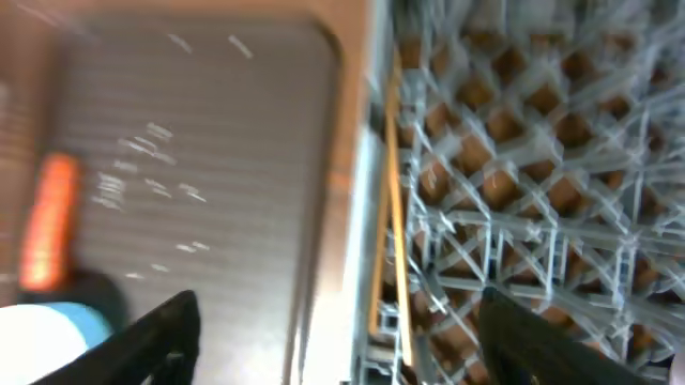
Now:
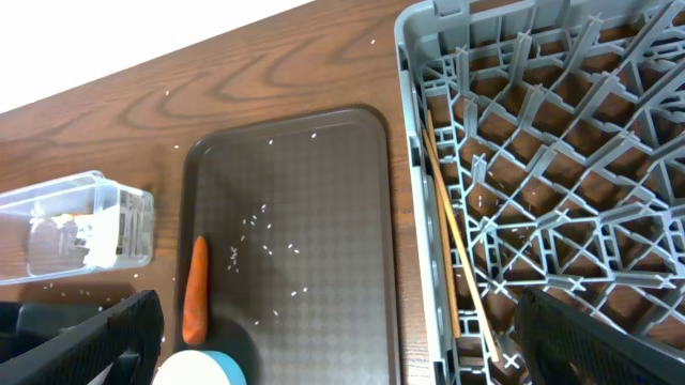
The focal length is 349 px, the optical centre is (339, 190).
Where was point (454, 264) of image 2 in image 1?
[386, 247]
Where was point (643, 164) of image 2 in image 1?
[616, 179]
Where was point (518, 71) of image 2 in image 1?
[520, 35]
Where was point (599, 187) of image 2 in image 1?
[564, 195]
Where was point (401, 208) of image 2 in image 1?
[340, 169]
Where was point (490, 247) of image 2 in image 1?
[432, 240]
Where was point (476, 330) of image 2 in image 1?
[394, 327]
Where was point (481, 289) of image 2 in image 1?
[409, 283]
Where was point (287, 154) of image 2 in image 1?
[207, 66]
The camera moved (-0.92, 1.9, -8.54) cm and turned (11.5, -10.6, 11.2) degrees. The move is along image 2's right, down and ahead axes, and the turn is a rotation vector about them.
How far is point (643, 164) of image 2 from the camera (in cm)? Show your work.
Same point in image 1: (616, 179)
Lens distortion: small
Without the rotation = (616, 179) rotated by (-11.5, 10.6, -11.2) degrees = (738, 182)
Disparity in x = 738 - 643 = 95 px
Pixels from centre = 738 - 339 = 399 px
Depth = (focal length × move right - pixels from centre × move ahead) / disparity = (349 × (-0.92) - 399 × (-8.54)) / 95 = (-321.08 - (-3407.46)) / 95 = 3086.38 / 95 = 32.5 cm
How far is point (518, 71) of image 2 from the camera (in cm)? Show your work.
Same point in image 1: (520, 35)
Lens distortion: small
Without the rotation = (520, 35) rotated by (-11.5, 10.6, -11.2) degrees = (562, 62)
Disparity in x = 562 - 518 = 44 px
Pixels from centre = 562 - 339 = 223 px
Depth = (focal length × move right - pixels from centre × move ahead) / disparity = (349 × (-0.92) - 223 × (-8.54)) / 44 = (-321.08 - (-1904.42)) / 44 = 1583.34 / 44 = 36.0 cm
